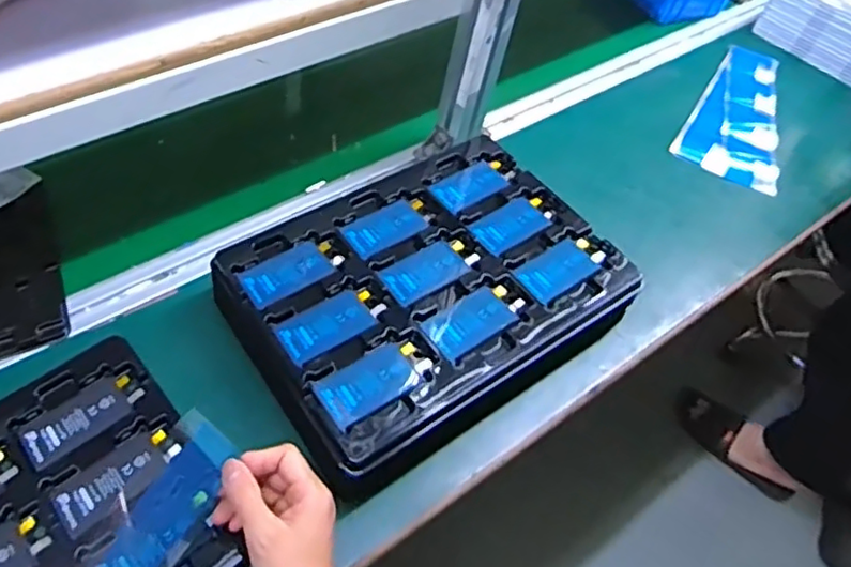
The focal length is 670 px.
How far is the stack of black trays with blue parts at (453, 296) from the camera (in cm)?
63.6
